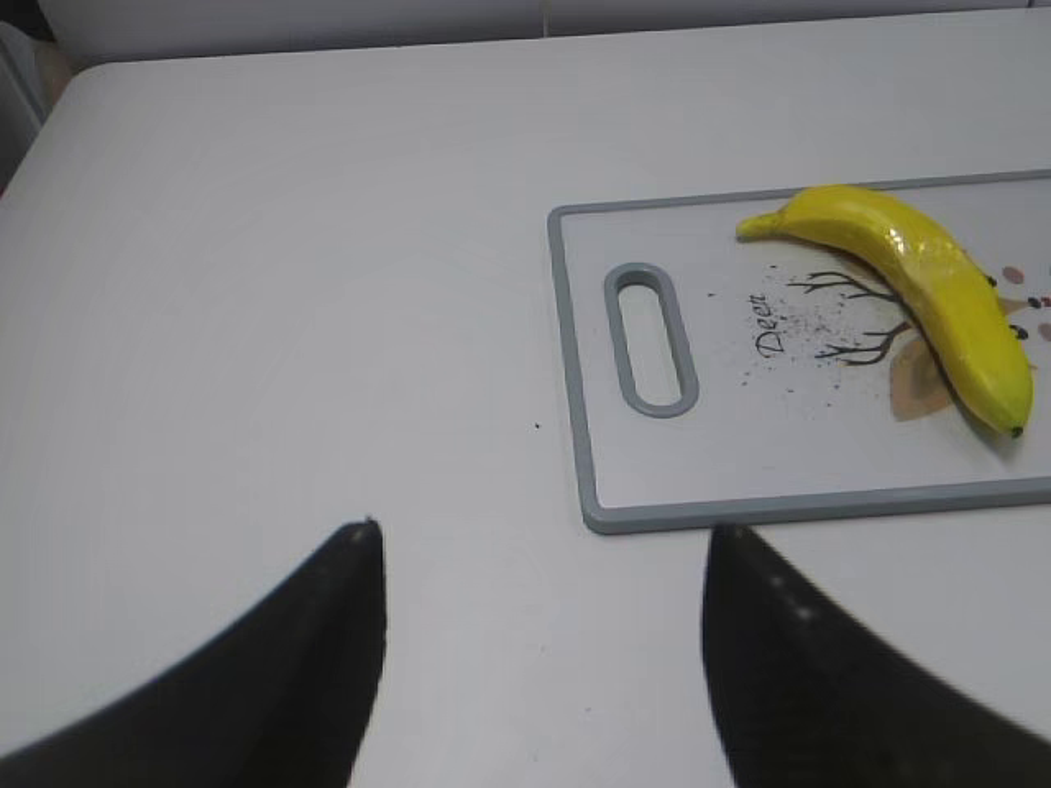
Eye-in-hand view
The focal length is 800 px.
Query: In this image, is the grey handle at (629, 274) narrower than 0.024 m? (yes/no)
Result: No.
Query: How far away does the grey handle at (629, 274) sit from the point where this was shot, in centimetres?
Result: 46.5
